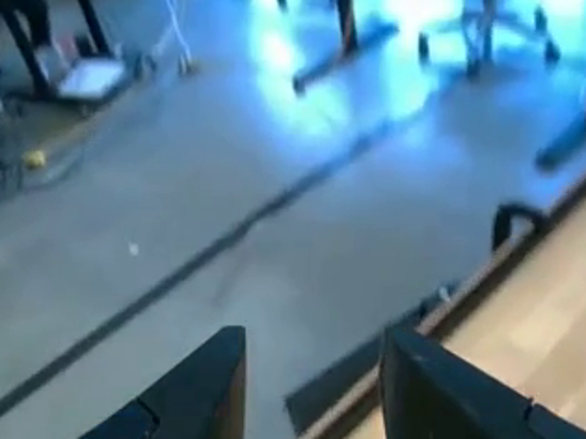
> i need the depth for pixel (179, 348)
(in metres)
Estimated at 1.946 metres.
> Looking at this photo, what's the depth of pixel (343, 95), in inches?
124.1 inches, roughly.
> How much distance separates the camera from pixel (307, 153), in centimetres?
I'd estimate 277.6 centimetres.
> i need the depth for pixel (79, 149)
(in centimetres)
307.0 centimetres from the camera.
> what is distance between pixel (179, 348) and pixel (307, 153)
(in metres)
Roughly 1.185 metres in a straight line.
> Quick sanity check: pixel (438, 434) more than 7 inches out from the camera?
no
